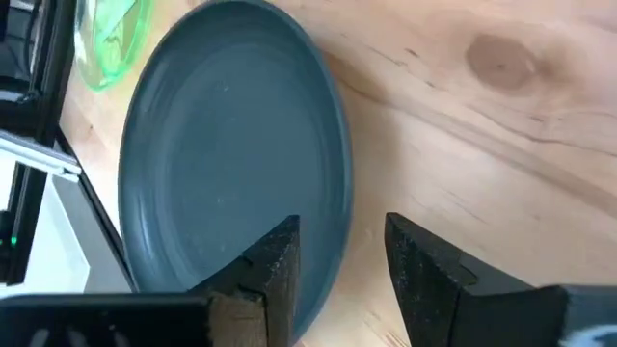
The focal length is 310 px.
> Move the jaws to point at the dark grey plate at column 236, row 155: how far each way? No need to be exact.
0.06 m left, then 0.00 m up.
> Is the translucent green plate at column 112, row 20 to your left, gripper-wise?
Yes.
> What is the depth gap between the gripper fingertips and the dark grey plate at column 236, row 155, along the approach direction only? No need to be exact.
About 0.08 m.
> Would the gripper still be short of the translucent green plate at column 112, row 20 after advancing 0.1 m in the direction it points?
Yes.
> To get the translucent green plate at column 112, row 20 straight ahead of the gripper, up or down in its camera view?
Up.
